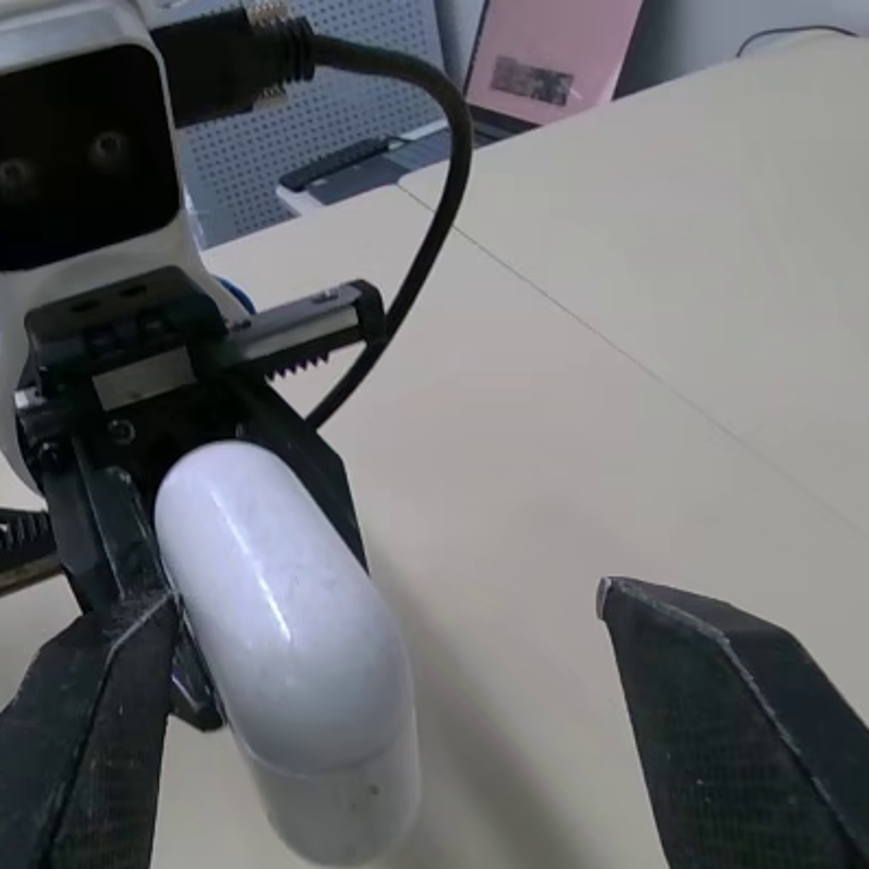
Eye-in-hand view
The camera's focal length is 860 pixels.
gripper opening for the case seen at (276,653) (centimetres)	2.1
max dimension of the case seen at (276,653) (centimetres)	5.6
